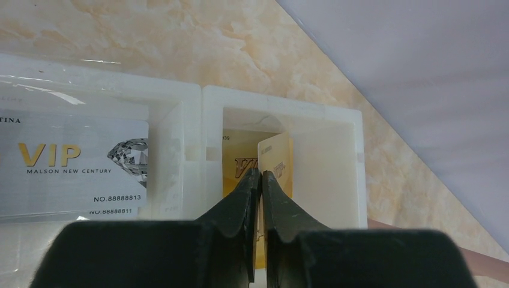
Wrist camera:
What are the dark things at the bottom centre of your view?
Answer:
Your gripper's fingers
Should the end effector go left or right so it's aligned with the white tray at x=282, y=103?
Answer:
Right, no doubt.
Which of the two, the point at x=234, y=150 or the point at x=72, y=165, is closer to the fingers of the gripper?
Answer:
The closer one is the point at x=234, y=150.
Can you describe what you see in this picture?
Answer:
Your dark gripper fingers reach down over a white plastic container holding gold-coloured cards, beside another container with a silvery VIP card, on a beige marbled surface.
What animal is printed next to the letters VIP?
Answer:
It isn't an animal printed beside VIP, but a diamond.
